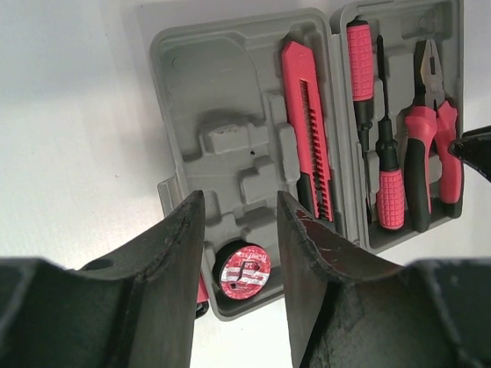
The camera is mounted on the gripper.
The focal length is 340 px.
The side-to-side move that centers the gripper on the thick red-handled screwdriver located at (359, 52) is 8.4 cm right.
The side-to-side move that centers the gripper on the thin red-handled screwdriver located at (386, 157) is 11.8 cm right.
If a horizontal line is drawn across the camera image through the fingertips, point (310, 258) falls below it.
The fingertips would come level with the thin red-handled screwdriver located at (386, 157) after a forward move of 9.5 cm.
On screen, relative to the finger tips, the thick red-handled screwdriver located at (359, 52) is higher.
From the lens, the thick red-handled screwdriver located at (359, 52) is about 24.1 cm away.
